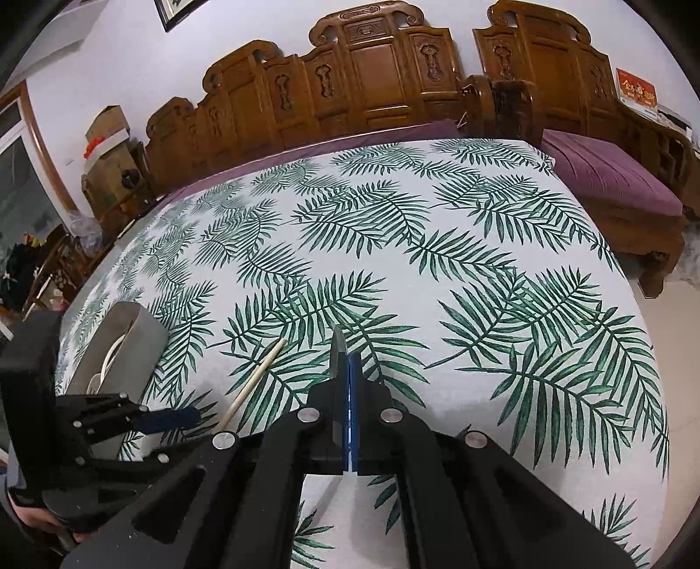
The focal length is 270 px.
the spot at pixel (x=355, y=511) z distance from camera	12 cm.
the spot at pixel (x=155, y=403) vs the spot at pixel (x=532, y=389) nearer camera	The spot at pixel (x=532, y=389).
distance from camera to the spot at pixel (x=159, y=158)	142 cm.
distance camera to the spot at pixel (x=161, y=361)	25 cm.
